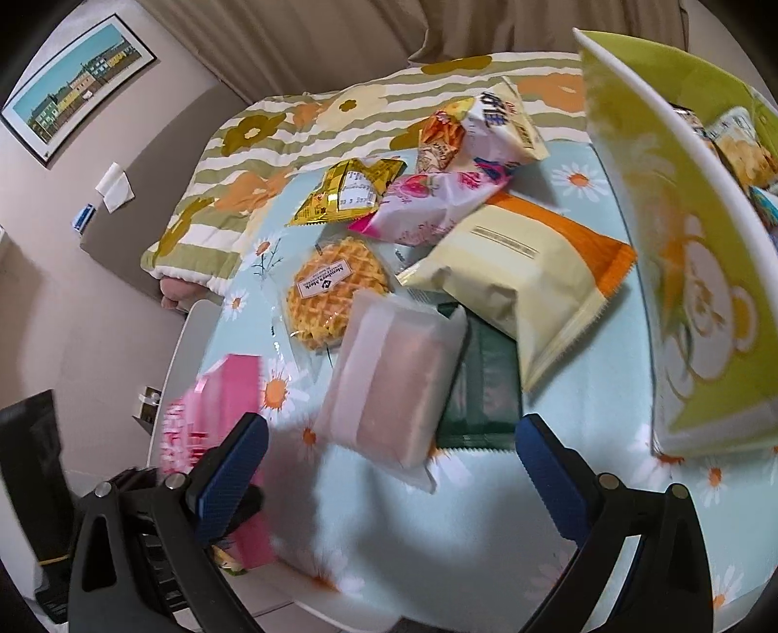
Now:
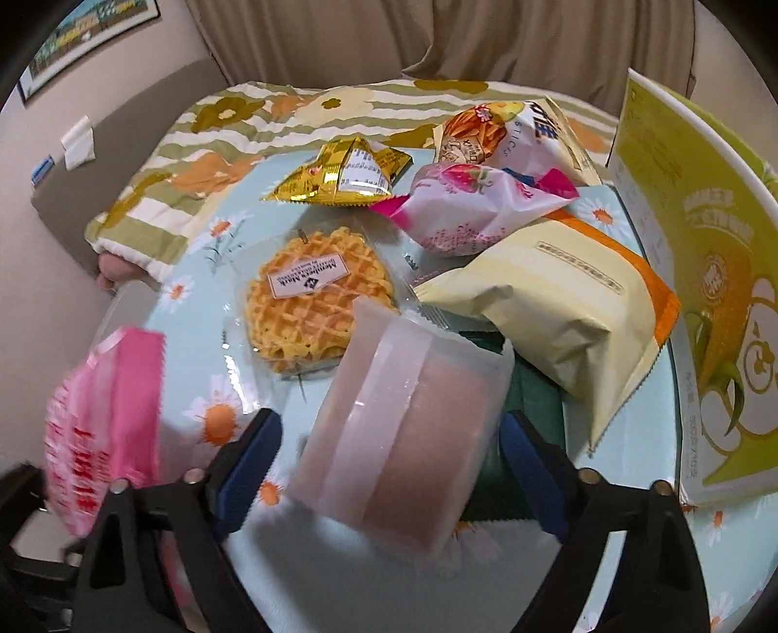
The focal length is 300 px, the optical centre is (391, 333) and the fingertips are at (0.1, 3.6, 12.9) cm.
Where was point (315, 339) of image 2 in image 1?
[331, 323]
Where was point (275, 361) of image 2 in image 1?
[308, 341]
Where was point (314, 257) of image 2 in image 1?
[328, 264]
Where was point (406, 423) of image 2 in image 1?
[379, 371]
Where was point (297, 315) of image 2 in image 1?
[318, 307]
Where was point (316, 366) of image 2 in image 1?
[337, 342]
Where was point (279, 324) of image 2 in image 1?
[308, 316]
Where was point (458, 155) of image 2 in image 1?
[431, 157]
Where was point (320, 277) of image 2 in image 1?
[332, 279]
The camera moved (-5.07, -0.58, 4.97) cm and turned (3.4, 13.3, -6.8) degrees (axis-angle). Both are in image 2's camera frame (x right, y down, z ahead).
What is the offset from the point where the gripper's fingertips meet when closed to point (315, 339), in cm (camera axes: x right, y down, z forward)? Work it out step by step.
Match in image 1: (331, 323)
Lens distortion: small
Corrected for the turn = (331, 323) rotated by (-3.4, -13.3, 6.8) degrees = (255, 329)
Disparity in x = 255 - 315 = -60 px
Pixels from centre = 255 - 391 = -136 px
Depth = (focal length * move right - pixels from centre * move ahead) / disparity = (300 * (-5.07) - (-136) * 4.97) / (-60) = (-1521 - (-675.92)) / (-60) = -845.08 / (-60) = 14.1 cm
Right of the camera = (x - centre x) * depth / focal length = (315 - 391) * 14.1 / 300 = -3.6 cm
Down from the camera = (y - centre y) * depth / focal length = (339 - 333) * 14.1 / 300 = 0.3 cm
Offset = (right, down, depth) - fingertips = (-3.6, 0.3, 14.1) - (0.1, 3.6, 12.9) = (-3.7, -3.3, 1.2) cm
Between the fingers? no
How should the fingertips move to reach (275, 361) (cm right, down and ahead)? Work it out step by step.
Match in image 1: (308, 341)
Lens distortion: small
Corrected for the turn = (308, 341) rotated by (-3.4, -13.3, 6.8) degrees = (225, 345)
Disparity in x = 225 - 275 = -50 px
Pixels from centre = 225 - 391 = -166 px
Depth = (focal length * move right - pixels from centre * move ahead) / disparity = (300 * (-5.07) - (-166) * 4.97) / (-50) = (-1521 - (-825.02)) / (-50) = -695.98 / (-50) = 13.9 cm
Right of the camera ≈ -5.7 cm
Down from the camera ≈ 1.3 cm
Offset = (right, down, depth) - fingertips = (-5.7, 1.3, 13.9) - (0.1, 3.6, 12.9) = (-5.8, -2.3, 1.0) cm
Between the fingers? no
